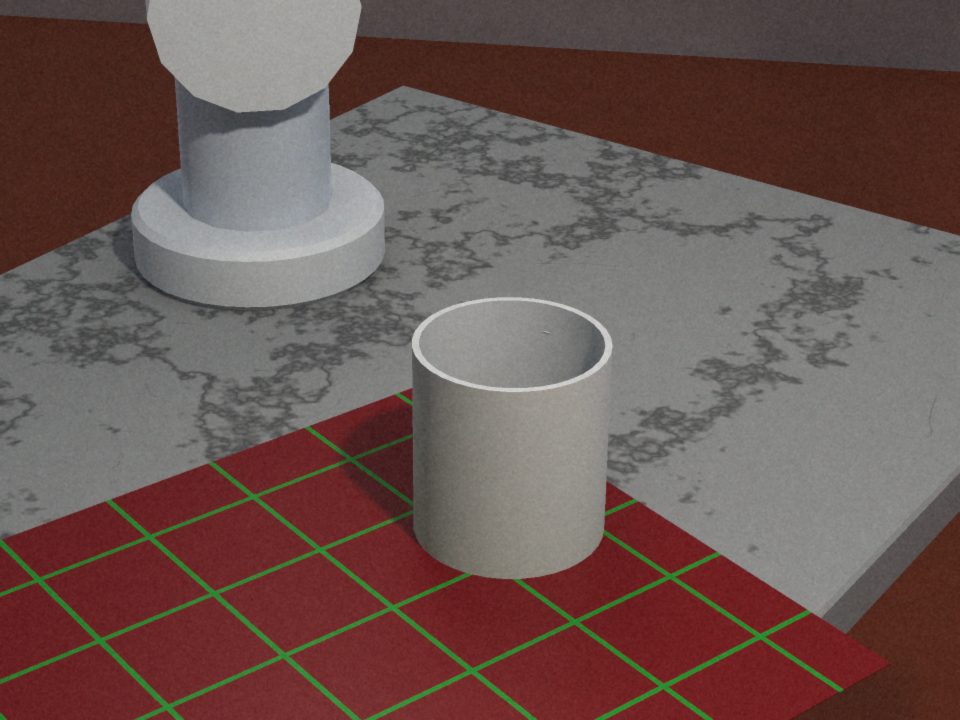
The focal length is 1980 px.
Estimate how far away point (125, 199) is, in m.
3.413
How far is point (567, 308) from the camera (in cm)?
86.8
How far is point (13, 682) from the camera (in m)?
0.781
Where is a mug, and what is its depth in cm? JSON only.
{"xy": [510, 446], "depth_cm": 81.5}
